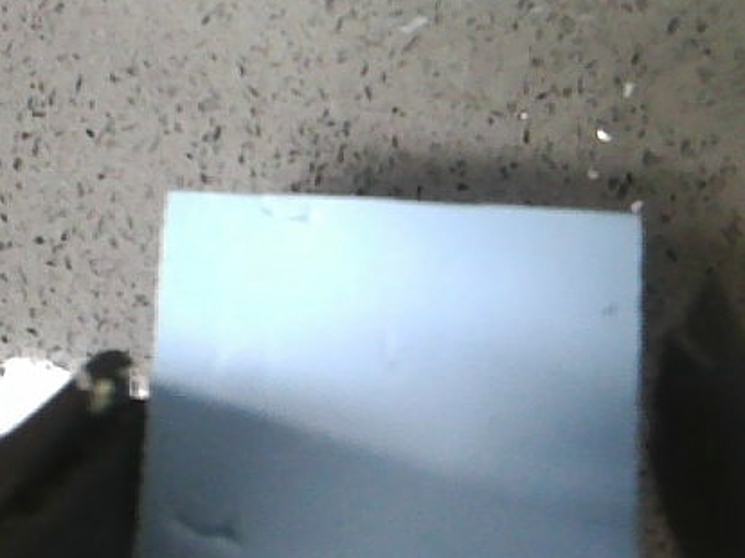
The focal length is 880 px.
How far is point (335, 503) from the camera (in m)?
0.106
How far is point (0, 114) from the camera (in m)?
0.184
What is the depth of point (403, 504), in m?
0.106
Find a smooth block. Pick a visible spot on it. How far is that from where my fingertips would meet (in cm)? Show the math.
Where the fingertips would meet: pixel (405, 411), depth: about 11.7 cm
Smooth block: pixel (394, 396), depth: about 10.8 cm
Ahead = object depth - fingertip depth = 10.8 - 11.7 = -0.9 cm
Right of the fingertips: about -0.2 cm
Down from the fingertips: about -0.4 cm
Total distance = sqrt(ahead^2 + right^2 + down^2) = sqrt((-0.9)^2 + (-0.2)^2 + (-0.4)^2) = 1.0 cm
